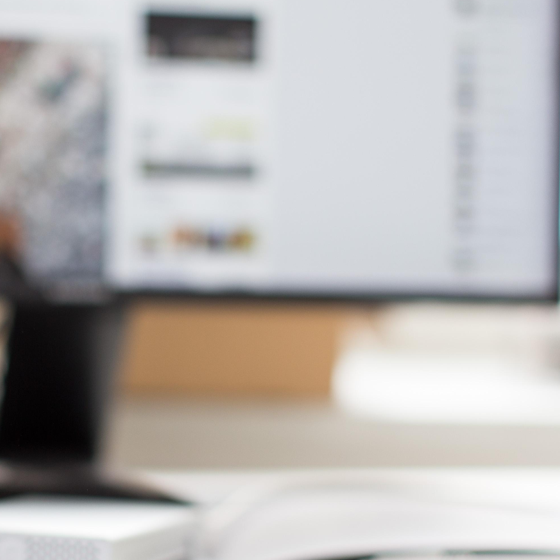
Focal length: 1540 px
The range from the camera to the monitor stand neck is 85.4 centimeters.
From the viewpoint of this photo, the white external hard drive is 62.4 centimeters away.
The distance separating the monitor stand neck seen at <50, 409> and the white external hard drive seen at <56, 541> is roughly 23.3 centimeters.
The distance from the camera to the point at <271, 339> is 109.2 centimeters.
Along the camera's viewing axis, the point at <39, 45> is 79.2 centimeters out.
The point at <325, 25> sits 80.2 centimeters from the camera.
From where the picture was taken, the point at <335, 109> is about 80.3 centimeters away.
